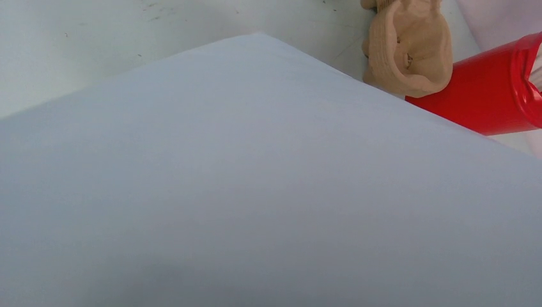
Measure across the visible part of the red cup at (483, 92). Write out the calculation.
True size ≈ 9.6 cm
Opposite edges: (470, 58), (499, 133)
Size in pixels = √((499 − 470)² + (133 − 58)²) = 80 px
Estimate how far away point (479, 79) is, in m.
0.306
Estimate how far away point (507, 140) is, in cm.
48.6
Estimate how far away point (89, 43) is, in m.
0.251
